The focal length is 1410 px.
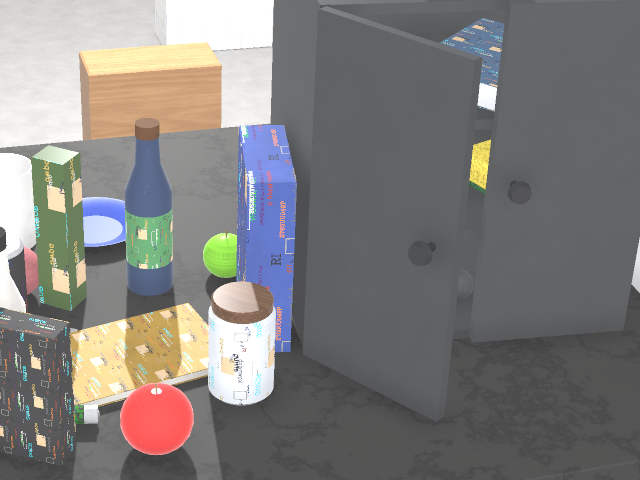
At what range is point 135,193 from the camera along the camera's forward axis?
1.756m

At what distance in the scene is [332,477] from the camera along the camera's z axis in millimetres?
1521

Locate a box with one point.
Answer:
(59,227)

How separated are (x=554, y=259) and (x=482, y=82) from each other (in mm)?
243

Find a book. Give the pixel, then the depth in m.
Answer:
(138, 354), 1.687 m

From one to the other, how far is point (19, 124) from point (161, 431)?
2508 millimetres

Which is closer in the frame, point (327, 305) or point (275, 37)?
point (327, 305)

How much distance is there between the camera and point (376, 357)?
1635 mm

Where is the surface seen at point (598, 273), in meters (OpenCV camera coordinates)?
(0.343, 0.041, 1.741)

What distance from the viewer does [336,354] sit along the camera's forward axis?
1.678m

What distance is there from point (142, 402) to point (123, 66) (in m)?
1.637

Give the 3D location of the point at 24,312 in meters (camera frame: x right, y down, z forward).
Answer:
(-0.309, 0.076, 1.477)

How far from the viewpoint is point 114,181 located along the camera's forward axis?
2094 mm

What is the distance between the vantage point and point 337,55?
1505 millimetres

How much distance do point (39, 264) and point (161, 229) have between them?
158 mm

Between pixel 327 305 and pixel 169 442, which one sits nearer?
pixel 169 442

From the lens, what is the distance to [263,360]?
5.249 ft

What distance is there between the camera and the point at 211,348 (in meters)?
1.604

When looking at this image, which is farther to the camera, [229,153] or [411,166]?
[229,153]
